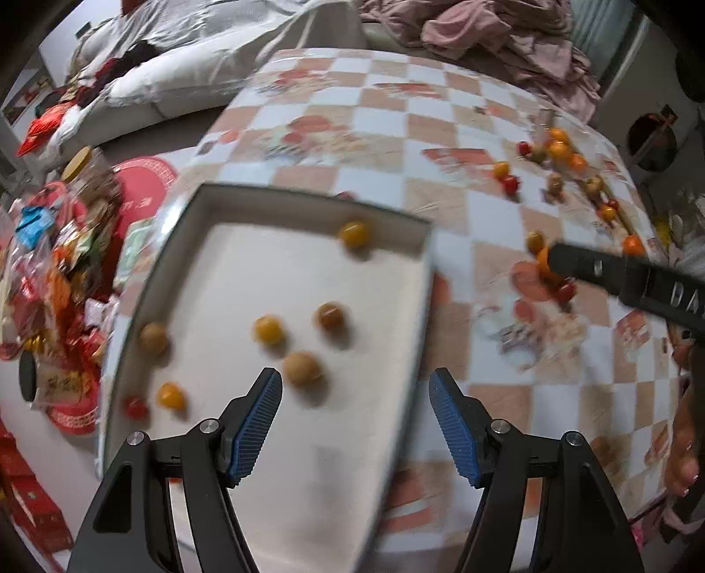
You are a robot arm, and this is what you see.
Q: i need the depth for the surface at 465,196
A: It's about 9.7 inches away.
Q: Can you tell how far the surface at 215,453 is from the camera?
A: The surface at 215,453 sits about 2.6 inches away.
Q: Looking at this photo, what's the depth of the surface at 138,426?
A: 6.2 inches from the camera.
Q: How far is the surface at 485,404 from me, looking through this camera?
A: Its depth is about 7.2 inches.
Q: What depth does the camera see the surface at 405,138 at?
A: I'd say 10.6 inches.
